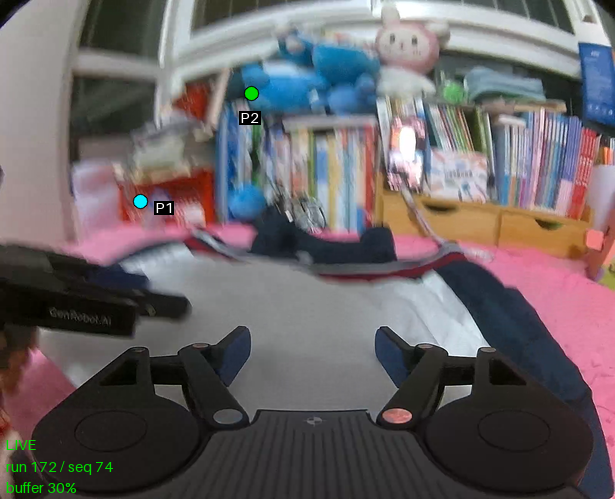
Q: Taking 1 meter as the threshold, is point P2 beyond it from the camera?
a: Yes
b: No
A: b: No
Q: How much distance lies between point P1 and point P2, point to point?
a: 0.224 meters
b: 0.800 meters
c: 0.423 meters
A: c: 0.423 meters
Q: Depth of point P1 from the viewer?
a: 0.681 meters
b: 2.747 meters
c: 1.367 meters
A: a: 0.681 meters
